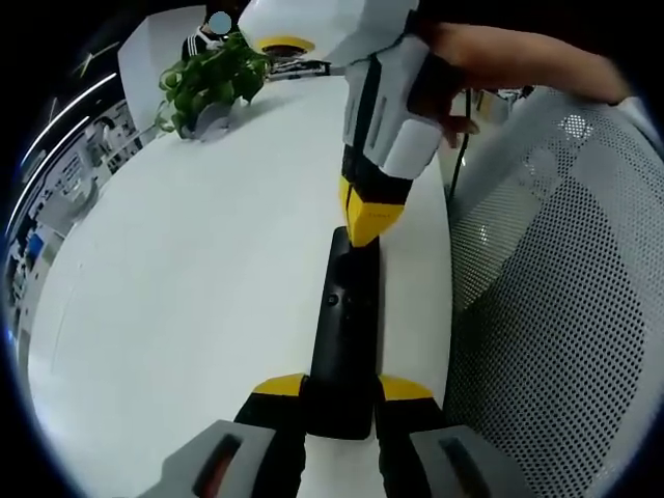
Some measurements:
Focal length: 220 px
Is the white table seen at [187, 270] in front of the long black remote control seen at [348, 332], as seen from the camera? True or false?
false
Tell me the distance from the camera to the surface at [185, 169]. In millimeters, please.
303
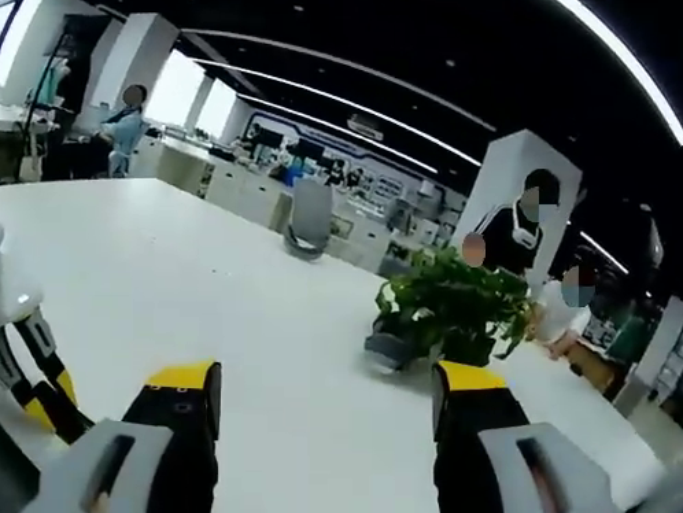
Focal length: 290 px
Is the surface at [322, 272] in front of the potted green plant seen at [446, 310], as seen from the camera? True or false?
false
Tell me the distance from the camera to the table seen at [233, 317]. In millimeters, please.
532
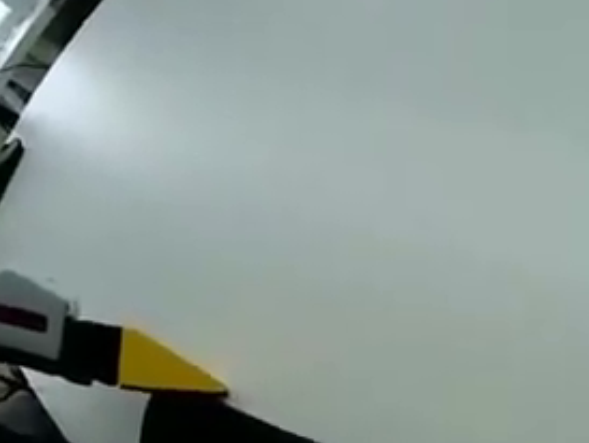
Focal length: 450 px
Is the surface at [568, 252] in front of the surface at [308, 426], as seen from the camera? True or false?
true
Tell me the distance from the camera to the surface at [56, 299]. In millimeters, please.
147
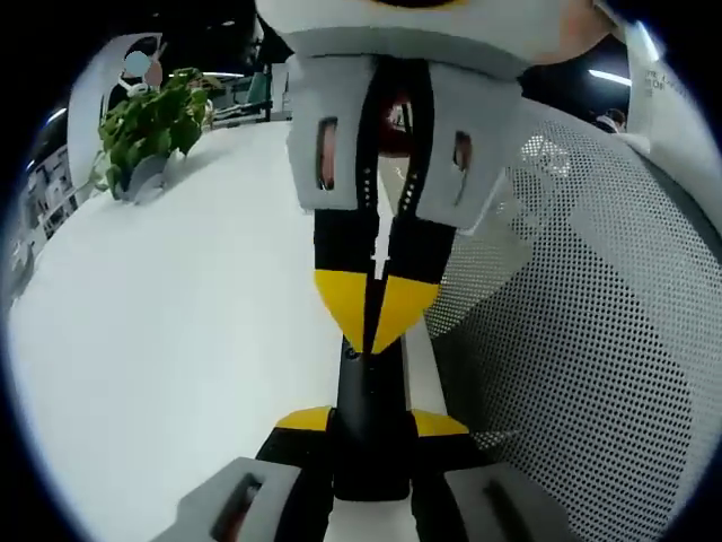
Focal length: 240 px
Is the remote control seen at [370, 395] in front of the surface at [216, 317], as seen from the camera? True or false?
true
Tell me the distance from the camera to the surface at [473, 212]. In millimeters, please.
80
